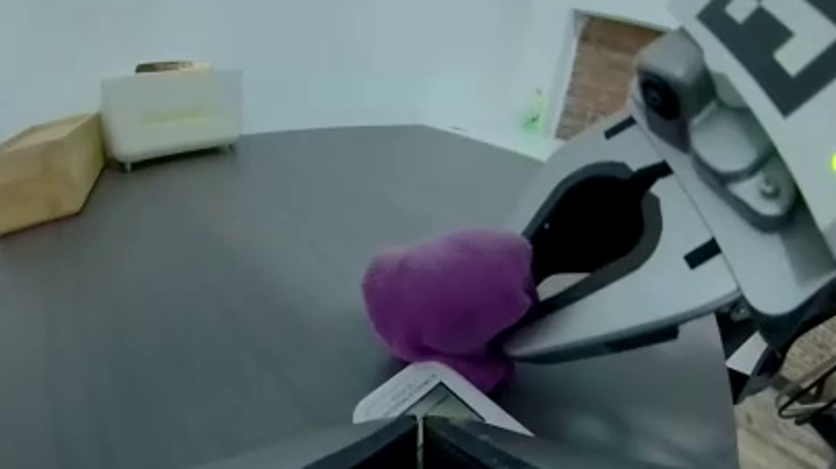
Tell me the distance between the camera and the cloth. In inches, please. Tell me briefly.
Roughly 4.4in from the viewpoint.

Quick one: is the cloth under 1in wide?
no

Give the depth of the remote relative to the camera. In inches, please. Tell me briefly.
It's roughly 5.0in from the lens.

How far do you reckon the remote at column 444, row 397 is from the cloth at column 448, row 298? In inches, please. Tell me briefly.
Close to 1.9in.

